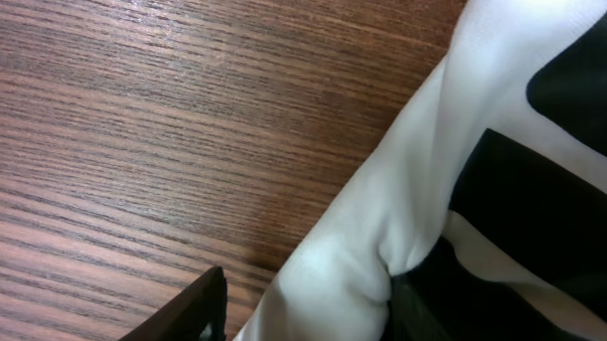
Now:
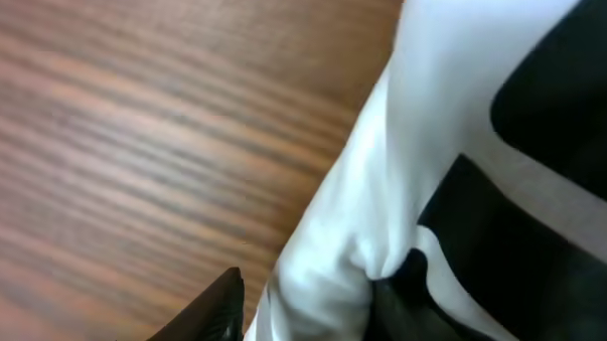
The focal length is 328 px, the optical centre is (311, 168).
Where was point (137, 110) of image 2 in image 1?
[58, 256]
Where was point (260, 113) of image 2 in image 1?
[165, 251]
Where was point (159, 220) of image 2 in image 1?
out of view
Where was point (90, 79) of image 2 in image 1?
[14, 235]
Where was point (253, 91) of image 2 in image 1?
[157, 235]
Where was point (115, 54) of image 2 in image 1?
[37, 214]
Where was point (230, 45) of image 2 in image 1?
[134, 203]
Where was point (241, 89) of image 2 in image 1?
[147, 234]
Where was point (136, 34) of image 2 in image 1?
[56, 199]
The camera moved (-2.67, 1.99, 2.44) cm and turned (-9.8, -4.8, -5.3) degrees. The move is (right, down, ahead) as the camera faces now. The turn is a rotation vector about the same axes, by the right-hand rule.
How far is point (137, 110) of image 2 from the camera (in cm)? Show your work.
In image 1: (58, 256)
Lens distortion: small
With the camera's turn undone = (58, 256) rotated by (9.8, 4.8, 5.3) degrees = (101, 174)
Shift in y = 174 - 110 = 64 px
Pixels from centre = 174 - 168 = 6 px
Depth = (focal length · move down - pixels from centre · move ahead) / shift = (328 · 1.99 - 6 · 2.44) / 64 = (652.72 - 14.64) / 64 = 638.08 / 64 = 10.0 cm
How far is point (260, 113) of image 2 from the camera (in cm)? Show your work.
In image 1: (165, 251)
Lens distortion: small
With the camera's turn undone = (165, 251) rotated by (9.8, 4.8, 5.3) degrees = (196, 180)
Shift in y = 180 - 113 = 67 px
Pixels from centre = 180 - 168 = 12 px
Depth = (focal length · move down - pixels from centre · move ahead) / shift = (328 · 1.99 - 12 · 2.44) / 67 = (652.72 - 29.28) / 67 = 623.44 / 67 = 9.3 cm
